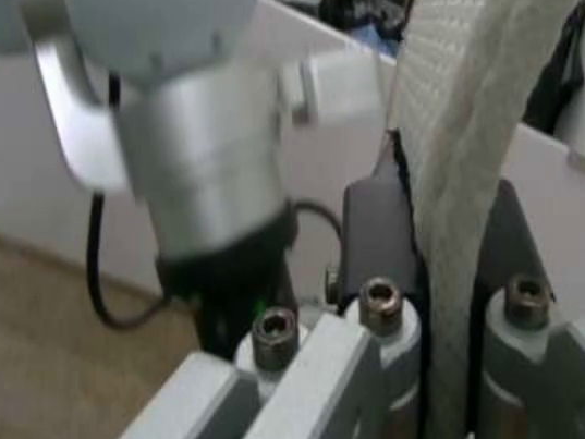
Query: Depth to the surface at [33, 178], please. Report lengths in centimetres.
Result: The camera is 85.7 centimetres from the surface at [33, 178].
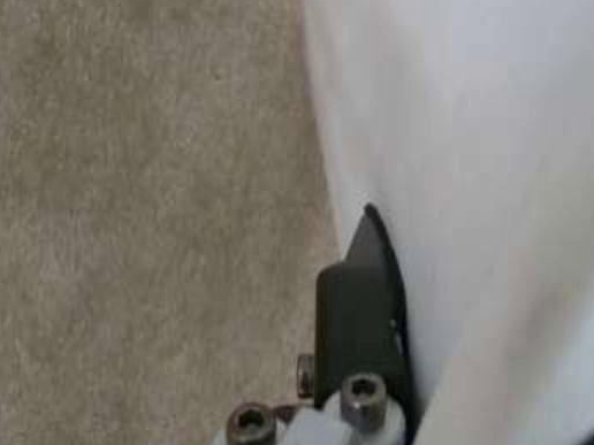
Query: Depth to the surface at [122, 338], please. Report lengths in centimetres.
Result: The camera is 40.3 centimetres from the surface at [122, 338].
